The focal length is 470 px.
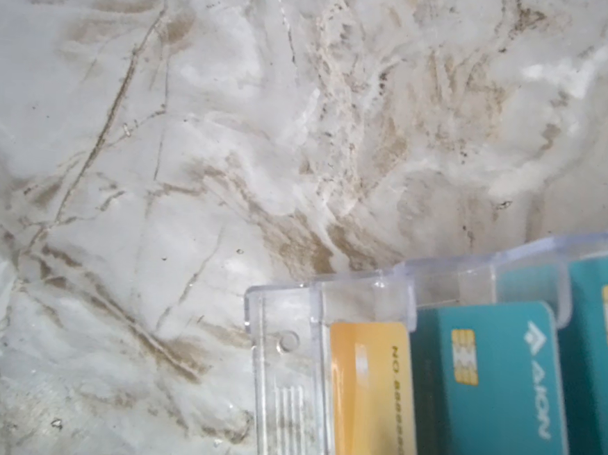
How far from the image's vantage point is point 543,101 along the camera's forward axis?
0.557 ft

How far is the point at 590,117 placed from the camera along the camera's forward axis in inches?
6.50

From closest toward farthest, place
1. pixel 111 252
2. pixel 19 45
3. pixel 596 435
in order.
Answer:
1. pixel 596 435
2. pixel 111 252
3. pixel 19 45

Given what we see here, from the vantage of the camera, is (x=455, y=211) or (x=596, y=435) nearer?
(x=596, y=435)

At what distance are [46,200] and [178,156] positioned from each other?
5.4cm

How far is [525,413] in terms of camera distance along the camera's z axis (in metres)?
0.078

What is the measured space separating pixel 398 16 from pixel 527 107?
6.1 centimetres

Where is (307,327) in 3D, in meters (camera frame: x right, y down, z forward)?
(0.003, 0.035, 0.174)

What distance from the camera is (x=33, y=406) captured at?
19.1 cm

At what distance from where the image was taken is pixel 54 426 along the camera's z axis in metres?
0.188

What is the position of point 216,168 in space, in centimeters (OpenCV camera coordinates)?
(-3.2, -2.1, 19.1)

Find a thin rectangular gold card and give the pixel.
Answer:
(372,451)

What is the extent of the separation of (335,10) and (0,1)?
0.139 meters

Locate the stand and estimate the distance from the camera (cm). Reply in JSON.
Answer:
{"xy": [285, 387], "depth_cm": 17.3}

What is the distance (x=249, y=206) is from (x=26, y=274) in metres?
0.089

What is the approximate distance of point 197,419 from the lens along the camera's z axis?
17.7cm

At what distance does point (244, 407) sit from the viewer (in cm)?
17.4

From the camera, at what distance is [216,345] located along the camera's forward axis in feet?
0.591

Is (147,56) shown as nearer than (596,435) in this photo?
No
